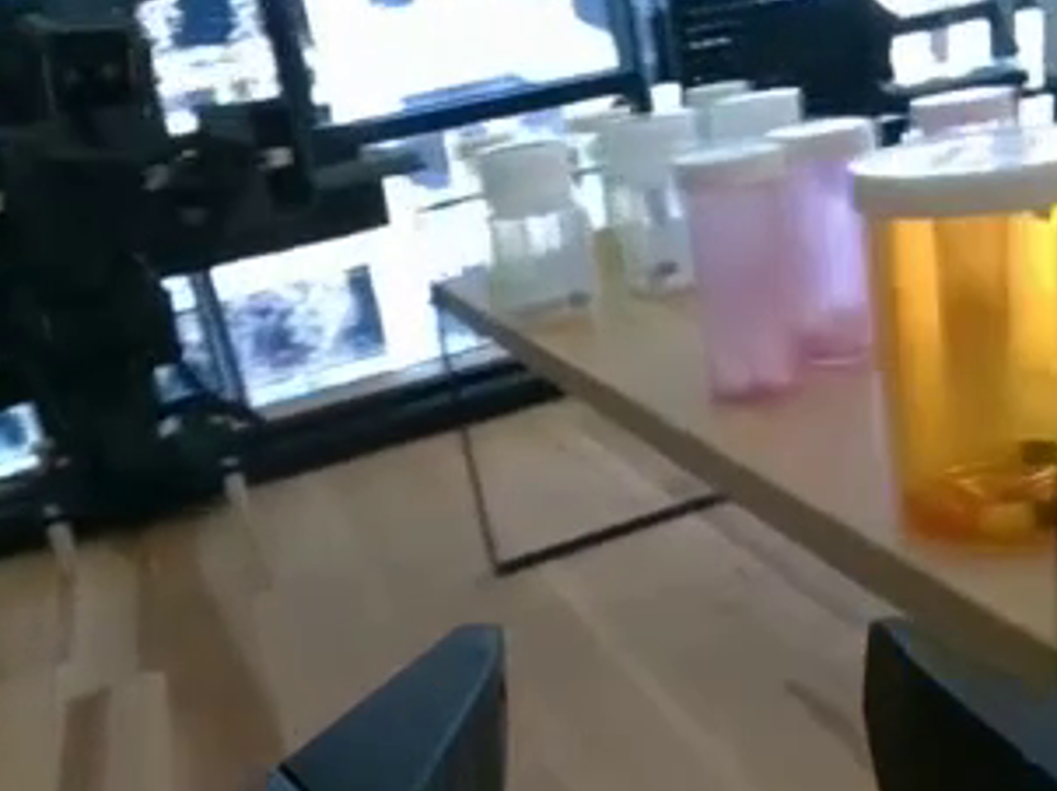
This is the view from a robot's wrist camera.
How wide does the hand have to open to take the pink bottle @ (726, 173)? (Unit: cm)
Approx. 2.3 cm

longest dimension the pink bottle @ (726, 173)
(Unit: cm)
Approx. 6.4 cm

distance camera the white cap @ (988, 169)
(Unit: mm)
Approx. 177 mm

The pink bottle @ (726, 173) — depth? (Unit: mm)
Approx. 269 mm

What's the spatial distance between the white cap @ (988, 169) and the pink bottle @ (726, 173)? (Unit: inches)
Approx. 3.9 in

